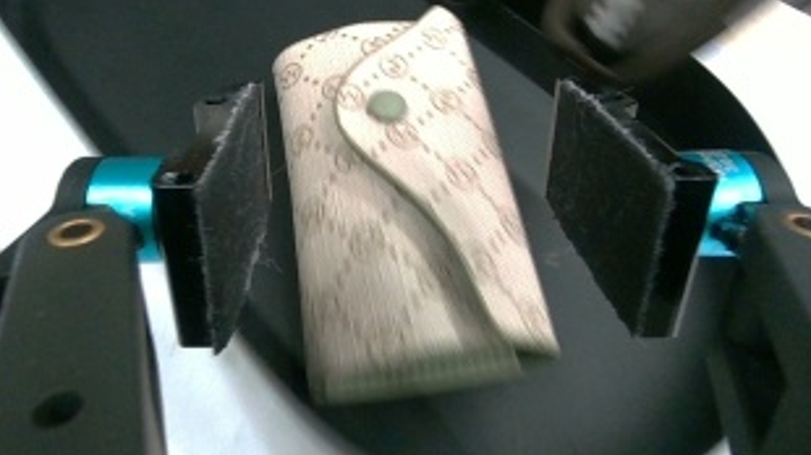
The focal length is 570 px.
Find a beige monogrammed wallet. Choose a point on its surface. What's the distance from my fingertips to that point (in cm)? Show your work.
Where the fingertips would meet: pixel (407, 189), depth ≈ 11.2 cm
Beige monogrammed wallet: pixel (422, 302), depth ≈ 12.4 cm
Ahead = object depth - fingertip depth = 12.4 - 11.2 = 1.2 cm
Right of the fingertips ≈ 0.4 cm
Down from the fingertips ≈ 2.5 cm
Total distance = √(ahead² + right² + down²) = √(1.2² + 0.4² + 2.5²) = 2.8 cm
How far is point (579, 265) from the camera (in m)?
0.16
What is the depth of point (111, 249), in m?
0.07
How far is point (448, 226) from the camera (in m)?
0.13
